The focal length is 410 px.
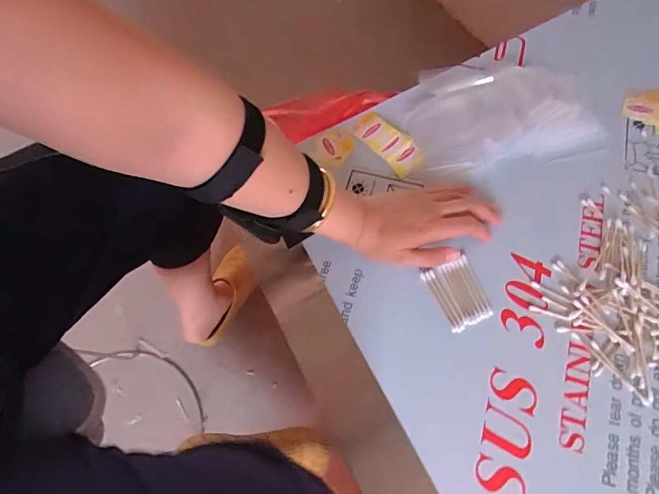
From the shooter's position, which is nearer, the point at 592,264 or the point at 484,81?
the point at 592,264

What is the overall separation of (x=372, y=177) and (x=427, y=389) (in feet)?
0.867

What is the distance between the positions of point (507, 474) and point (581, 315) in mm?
173

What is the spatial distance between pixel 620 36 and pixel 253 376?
0.924 m

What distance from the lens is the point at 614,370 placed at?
39.3 cm

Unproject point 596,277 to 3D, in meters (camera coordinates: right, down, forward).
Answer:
(0.288, 0.033, 0.431)

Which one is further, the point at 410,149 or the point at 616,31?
the point at 616,31

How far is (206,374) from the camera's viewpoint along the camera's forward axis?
0.895 m

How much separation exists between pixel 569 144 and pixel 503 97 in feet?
0.321

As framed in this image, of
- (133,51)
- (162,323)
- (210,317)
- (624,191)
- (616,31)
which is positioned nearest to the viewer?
(133,51)

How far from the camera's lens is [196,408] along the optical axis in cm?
86.8

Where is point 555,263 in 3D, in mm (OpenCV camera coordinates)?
(247, 18, 440)

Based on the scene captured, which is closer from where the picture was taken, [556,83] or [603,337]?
[603,337]

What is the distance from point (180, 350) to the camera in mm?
922

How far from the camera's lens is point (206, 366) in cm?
90.0

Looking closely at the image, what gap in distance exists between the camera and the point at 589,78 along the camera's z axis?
2.497 feet

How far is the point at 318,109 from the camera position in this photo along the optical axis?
0.799m

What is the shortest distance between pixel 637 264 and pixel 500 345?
6.83 inches

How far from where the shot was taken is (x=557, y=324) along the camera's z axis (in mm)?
416

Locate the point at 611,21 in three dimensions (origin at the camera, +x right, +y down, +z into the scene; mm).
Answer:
(452, -362, 640)

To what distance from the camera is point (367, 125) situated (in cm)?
52.3

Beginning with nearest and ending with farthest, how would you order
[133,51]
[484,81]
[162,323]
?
[133,51] < [484,81] < [162,323]

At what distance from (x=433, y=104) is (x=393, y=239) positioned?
0.207 metres
